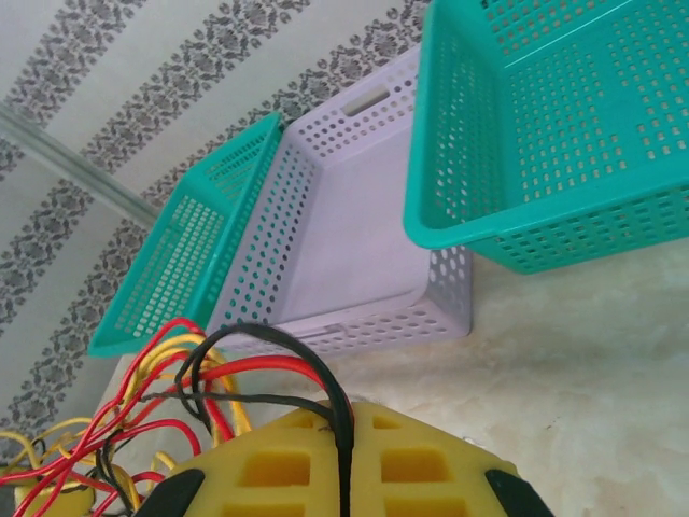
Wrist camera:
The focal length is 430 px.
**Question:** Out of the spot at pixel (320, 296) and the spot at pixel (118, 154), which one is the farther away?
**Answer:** spot at pixel (118, 154)

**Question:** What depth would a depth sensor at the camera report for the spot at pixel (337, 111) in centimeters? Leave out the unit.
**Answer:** 54.7

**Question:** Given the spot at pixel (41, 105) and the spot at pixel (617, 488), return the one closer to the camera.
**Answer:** spot at pixel (617, 488)

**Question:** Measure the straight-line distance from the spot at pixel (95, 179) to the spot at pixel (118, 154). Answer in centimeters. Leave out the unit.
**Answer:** 8.8

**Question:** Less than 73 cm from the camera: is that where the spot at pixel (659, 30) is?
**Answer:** yes

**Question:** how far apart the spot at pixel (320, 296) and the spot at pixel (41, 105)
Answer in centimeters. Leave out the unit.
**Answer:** 65.4

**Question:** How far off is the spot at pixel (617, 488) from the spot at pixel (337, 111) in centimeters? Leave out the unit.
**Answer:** 47.9

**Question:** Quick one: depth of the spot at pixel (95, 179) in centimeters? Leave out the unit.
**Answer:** 84.8

